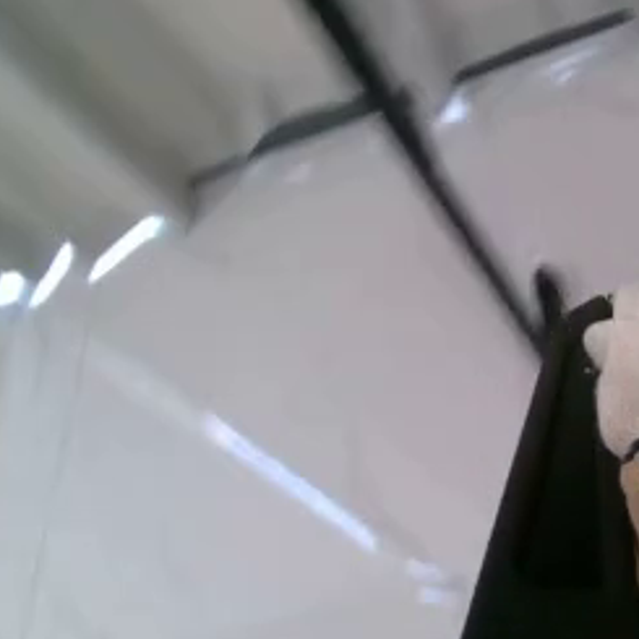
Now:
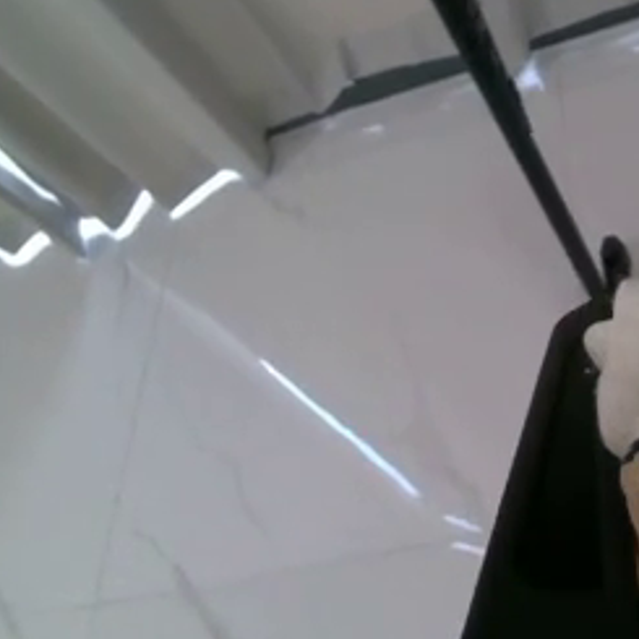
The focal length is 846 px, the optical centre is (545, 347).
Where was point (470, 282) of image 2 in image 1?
[403, 323]
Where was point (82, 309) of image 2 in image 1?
[0, 373]
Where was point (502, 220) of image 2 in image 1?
[433, 257]
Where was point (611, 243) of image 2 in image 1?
[545, 270]
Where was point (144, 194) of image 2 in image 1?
[65, 249]
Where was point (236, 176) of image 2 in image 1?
[158, 227]
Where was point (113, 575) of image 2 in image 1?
out of view
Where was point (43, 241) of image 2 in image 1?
out of view
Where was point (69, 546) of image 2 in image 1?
out of view
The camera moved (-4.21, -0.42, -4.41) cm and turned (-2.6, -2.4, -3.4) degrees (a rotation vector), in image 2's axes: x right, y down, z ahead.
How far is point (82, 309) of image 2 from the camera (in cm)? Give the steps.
Same point in image 1: (0, 373)
Lens distortion: too large to triangulate
Depth by eye ~ 162.4 cm
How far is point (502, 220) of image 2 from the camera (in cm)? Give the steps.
Same point in image 1: (433, 257)
Lens distortion: small
Corrected for the turn = (433, 257) rotated by (2.6, 2.4, 3.4) degrees = (475, 213)
Parallax in x = 475 - 502 = -27 px
Pixels from centre = 475 - 545 = -70 px
Depth = (focal length * move right - pixels from centre * move ahead) / parallax = (846 * (-4.21) - (-70) * (-4.41)) / (-27) = (-3561.66 - 308.7) / (-27) = -3870.36 / (-27) = 143.3 cm
